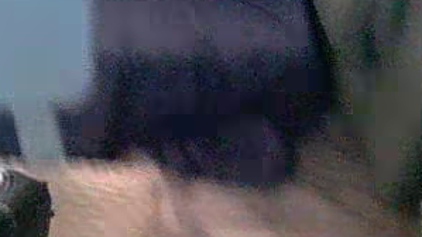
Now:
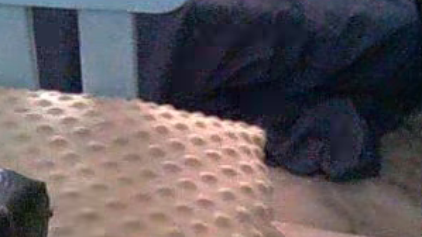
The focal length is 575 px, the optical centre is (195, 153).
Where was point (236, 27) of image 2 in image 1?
[162, 70]
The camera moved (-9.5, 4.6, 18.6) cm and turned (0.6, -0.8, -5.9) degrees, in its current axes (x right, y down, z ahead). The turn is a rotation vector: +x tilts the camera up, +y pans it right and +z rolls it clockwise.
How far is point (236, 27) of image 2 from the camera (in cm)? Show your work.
Match in image 1: (162, 70)
Lens distortion: small
Corrected for the turn = (162, 70) rotated by (-0.6, 0.8, 5.9) degrees = (178, 74)
Disparity in x = 178 - 236 = -58 px
Pixels from centre = 178 - 195 = -17 px
Depth = (focal length · move right - pixels from centre · move ahead) / disparity = (575 · (-9.5) - (-17) · 18.6) / (-58) = (-5462.5 - (-316.2)) / (-58) = -5146.3 / (-58) = 88.7 cm
